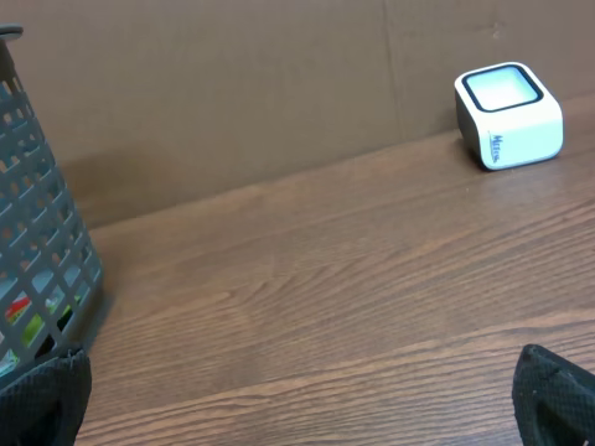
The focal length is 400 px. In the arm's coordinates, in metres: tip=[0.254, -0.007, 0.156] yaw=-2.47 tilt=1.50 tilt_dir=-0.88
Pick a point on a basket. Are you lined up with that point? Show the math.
Basket: pixel (10, 223)
Where the gripper would land, going straight down: below the image
Gap right in the image ≈ -0.231 m
Gap up in the image ≈ 0.196 m
Image right, in the arm's axes = (cos(yaw), sin(yaw)) = (cos(-2.47), sin(-2.47)) = (-0.783, -0.622)
Image up, in the arm's axes = (-sin(yaw), cos(yaw)) = (0.622, -0.783)
Move = gap right × image right + gap up × image up = -0.231 × (-0.783, -0.622) + 0.196 × (0.622, -0.783) = (0.303, -0.010) m
Goal = tip + move = (0.254, -0.007) + (0.303, -0.010) = (0.557, -0.017) m
Length of the move = √(0.303² + (-0.010)²) = 0.303 m
Lined up (within 0.02 m)? 0.303 ≥ 0.02, so no
